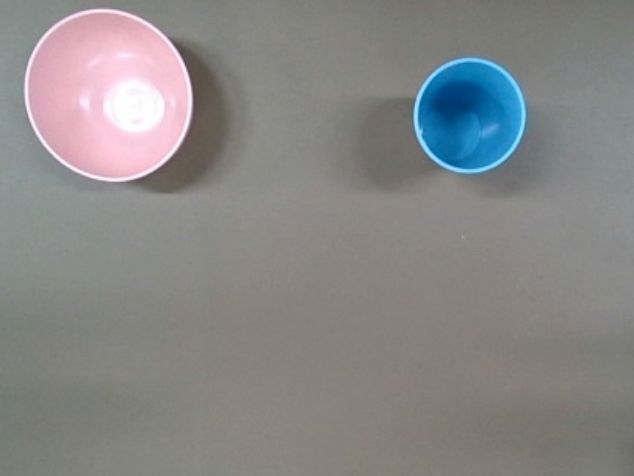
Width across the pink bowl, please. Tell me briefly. The pink bowl: about 0.132 metres.
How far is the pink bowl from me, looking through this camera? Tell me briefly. Its depth is about 0.530 metres.
